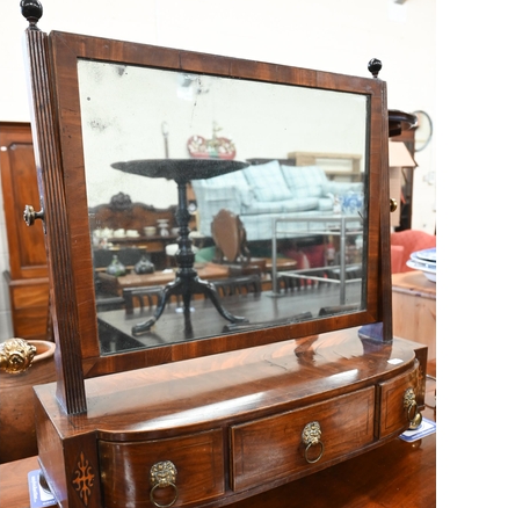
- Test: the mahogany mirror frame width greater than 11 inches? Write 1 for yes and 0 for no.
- 1
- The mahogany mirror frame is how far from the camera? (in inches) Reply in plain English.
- The distance from the camera to the mahogany mirror frame is 32.3 inches.
